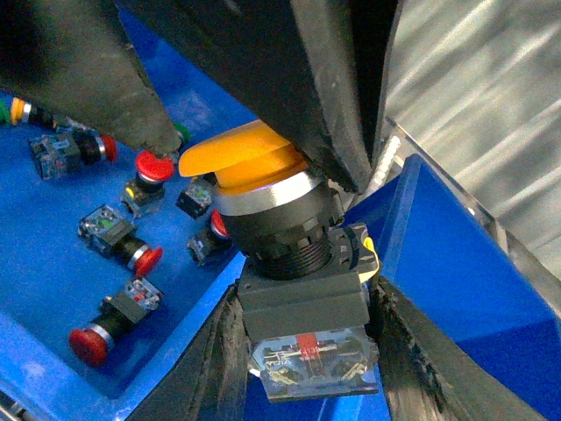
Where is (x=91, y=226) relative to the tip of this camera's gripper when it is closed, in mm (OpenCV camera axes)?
(-180, -12, 215)

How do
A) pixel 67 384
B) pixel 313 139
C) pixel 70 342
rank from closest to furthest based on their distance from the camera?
pixel 313 139, pixel 67 384, pixel 70 342

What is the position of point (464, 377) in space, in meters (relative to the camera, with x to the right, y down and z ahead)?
(0.033, 0.029, 0.063)

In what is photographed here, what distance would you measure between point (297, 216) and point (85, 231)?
0.993 feet

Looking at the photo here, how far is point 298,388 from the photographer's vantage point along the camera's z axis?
0.095 metres

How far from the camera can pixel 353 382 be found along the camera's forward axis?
9.1 centimetres

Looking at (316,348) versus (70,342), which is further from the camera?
(70,342)

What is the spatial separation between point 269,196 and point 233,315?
0.030m

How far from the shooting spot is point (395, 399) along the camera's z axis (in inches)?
3.05

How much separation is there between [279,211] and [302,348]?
0.123ft

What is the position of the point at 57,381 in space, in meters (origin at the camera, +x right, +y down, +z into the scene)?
(-0.088, 0.066, 0.136)

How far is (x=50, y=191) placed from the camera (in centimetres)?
33.9

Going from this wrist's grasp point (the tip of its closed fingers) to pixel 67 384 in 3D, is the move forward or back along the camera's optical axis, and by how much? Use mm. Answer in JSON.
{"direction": "forward", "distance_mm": 38}

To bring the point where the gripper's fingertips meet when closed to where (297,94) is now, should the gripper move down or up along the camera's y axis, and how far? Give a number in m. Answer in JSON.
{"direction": "up", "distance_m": 0.042}

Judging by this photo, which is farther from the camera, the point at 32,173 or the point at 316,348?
the point at 32,173

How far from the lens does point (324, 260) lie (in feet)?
0.278

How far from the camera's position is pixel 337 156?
66mm

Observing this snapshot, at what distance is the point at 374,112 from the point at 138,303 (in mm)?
275

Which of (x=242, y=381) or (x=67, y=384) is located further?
(x=67, y=384)

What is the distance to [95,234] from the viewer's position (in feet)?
1.036

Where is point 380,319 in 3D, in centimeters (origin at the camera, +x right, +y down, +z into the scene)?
(2.3, 2.5, 8.2)

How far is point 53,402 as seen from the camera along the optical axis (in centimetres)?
13.2

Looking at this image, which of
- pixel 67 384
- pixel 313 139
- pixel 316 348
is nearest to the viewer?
pixel 313 139

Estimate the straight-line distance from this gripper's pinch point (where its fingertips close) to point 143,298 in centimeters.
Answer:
23.3

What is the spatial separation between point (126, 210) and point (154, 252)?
65 millimetres

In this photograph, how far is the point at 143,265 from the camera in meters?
0.317

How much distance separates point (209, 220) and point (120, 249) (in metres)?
0.099
